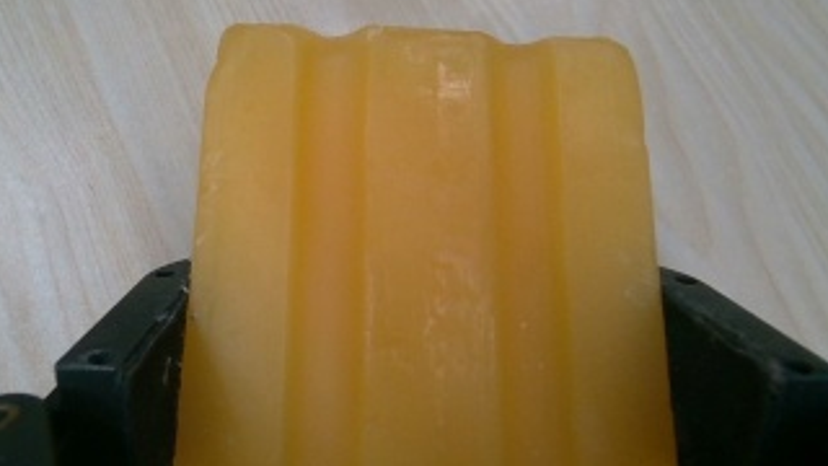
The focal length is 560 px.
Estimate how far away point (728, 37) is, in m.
0.177
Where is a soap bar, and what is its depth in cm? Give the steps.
Pixel: (425, 418)
Opposite edges: (192, 292), (658, 292)
Size in the image = 658 - 192 = 466 px
Actual size ≈ 6.6 cm
Depth = focal length * actual size / size in the image = 560 * 6.6 / 466 = 7.9 cm
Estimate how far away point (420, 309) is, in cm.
7.7
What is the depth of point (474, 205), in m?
0.080
